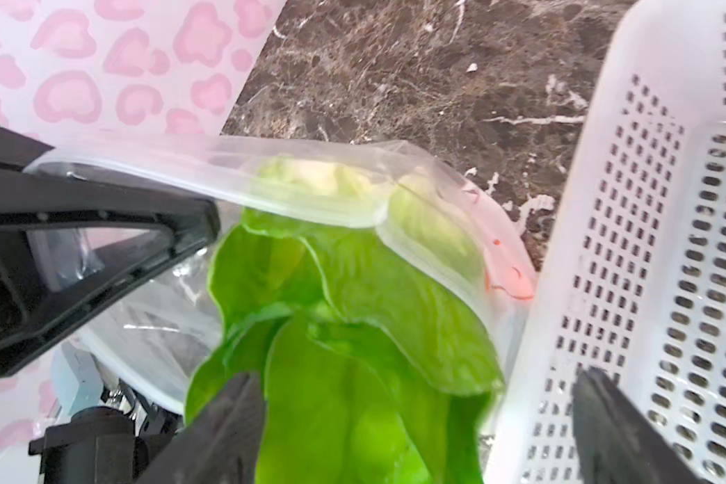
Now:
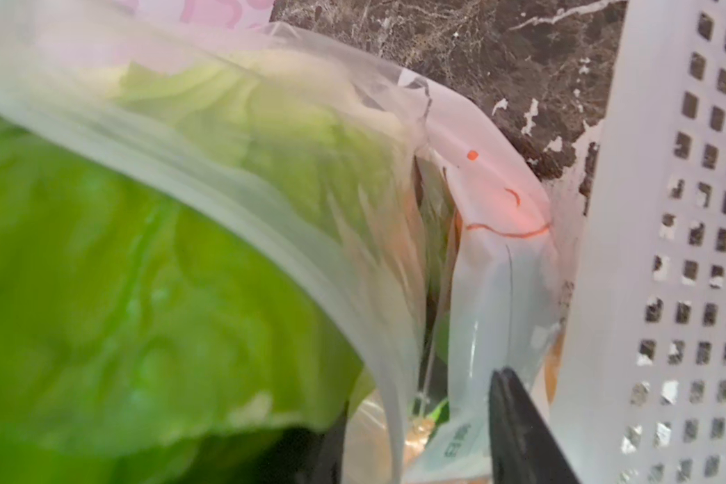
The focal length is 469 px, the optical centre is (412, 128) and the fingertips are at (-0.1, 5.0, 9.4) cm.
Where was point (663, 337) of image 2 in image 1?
[567, 337]
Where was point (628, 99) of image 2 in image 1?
[567, 219]
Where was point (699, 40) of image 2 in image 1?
[600, 193]
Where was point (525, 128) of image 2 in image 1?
[487, 191]
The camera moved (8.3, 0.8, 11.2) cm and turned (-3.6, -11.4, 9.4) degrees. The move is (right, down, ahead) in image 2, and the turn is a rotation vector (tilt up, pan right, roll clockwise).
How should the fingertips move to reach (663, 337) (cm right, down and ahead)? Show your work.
Same point in image 1: (567, 337)
Lens distortion: small, but non-square pixels can throw off triangulation
Depth ~ 12.7 cm
Right of the camera ~ 6.8 cm
Down from the camera ~ 5.3 cm
Offset = (right, down, depth) - fingertips = (6.8, 5.3, 12.7) - (-0.1, 5.0, 9.4) = (6.9, 0.3, 3.3) cm
Between the fingers? no
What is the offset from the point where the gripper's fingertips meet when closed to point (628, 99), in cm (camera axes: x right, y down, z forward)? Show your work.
Same point in image 1: (567, 219)
Lens distortion: small
With the camera's turn undone = (567, 219) rotated by (3.6, 11.4, -9.4) degrees = (689, 159)
Disparity in x = 689 - 628 = 61 px
Pixels from centre = 689 - 412 = 277 px
Depth = (focal length * move right - pixels from centre * move ahead) / disparity = (469 * 8.3 - 277 * 11.2) / 61 = (3892.7 - 3102.4) / 61 = 790.3 / 61 = 13.0 cm
Right of the camera = (x - centre x) * depth / focal length = (628 - 412) * 13.0 / 469 = 6.0 cm
Down from the camera = (y - centre y) * depth / focal length = (99 - 128) * 13.0 / 469 = -0.8 cm
Offset = (right, down, depth) - fingertips = (6.0, -0.8, 13.0) - (-0.1, 5.0, 9.4) = (6.1, -5.8, 3.6) cm
Between the fingers? no
